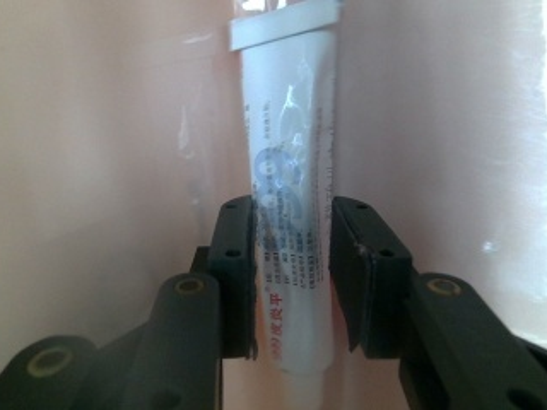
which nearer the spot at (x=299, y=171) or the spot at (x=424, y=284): The spot at (x=424, y=284).
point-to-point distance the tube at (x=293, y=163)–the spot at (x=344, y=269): 28mm.
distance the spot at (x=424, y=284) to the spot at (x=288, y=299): 36mm.
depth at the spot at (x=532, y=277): 109mm.
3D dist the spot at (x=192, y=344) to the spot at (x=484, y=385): 39mm.
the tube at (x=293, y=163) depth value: 90mm.
